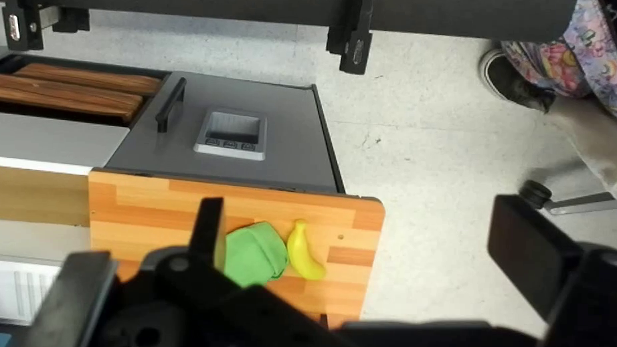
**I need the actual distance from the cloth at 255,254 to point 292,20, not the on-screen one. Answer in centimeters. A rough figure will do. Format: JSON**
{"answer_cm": 31}

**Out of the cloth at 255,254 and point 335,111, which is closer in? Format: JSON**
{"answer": "cloth at 255,254"}

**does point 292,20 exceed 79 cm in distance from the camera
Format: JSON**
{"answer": false}

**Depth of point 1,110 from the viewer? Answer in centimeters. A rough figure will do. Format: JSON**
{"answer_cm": 83}

